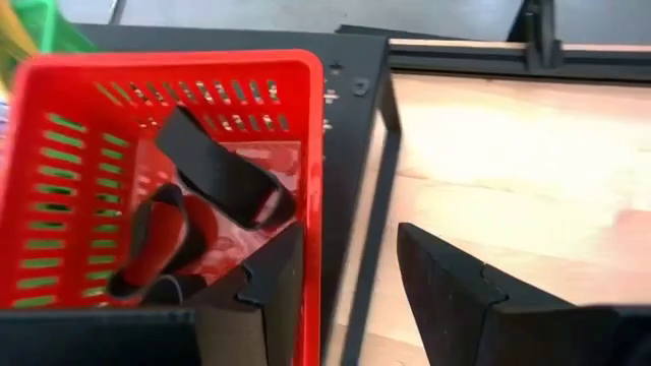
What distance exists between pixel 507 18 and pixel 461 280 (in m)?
0.341

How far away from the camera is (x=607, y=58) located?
10.11 inches

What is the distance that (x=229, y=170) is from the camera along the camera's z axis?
4.48 inches

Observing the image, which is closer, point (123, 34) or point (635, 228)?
point (123, 34)

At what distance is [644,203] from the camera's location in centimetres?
25.4

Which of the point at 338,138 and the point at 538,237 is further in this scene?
the point at 538,237

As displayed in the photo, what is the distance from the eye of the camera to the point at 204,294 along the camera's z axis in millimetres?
61

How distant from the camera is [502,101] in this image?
11.47 inches

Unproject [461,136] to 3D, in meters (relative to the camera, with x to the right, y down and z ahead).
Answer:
(0.123, -0.039, 0.295)

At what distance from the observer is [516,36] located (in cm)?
29.7

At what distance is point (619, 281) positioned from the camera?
24.9cm

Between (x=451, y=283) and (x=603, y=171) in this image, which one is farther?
(x=603, y=171)

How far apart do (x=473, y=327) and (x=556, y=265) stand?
0.836 feet

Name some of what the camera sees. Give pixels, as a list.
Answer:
- red basket [71, 183]

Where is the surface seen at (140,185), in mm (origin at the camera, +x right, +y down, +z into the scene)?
(-86, 2, 155)

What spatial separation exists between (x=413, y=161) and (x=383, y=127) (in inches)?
1.66

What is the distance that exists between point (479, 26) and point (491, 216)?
7.42 inches

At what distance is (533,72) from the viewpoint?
272mm
